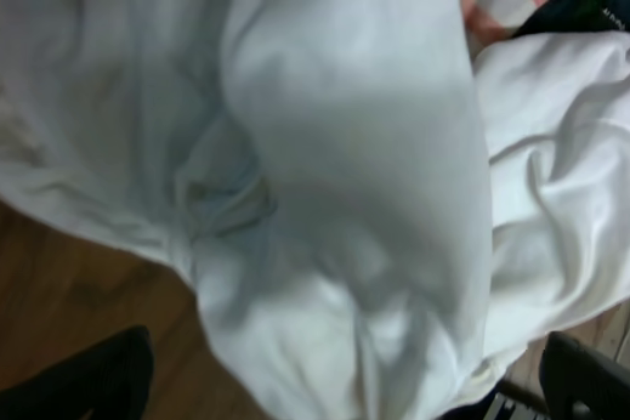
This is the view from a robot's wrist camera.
From where the fingers are now, what move reaches the white fabric located at (351,401)? Give all three directions. In cm, please.
=> 0 right, then 6 down, then 4 forward
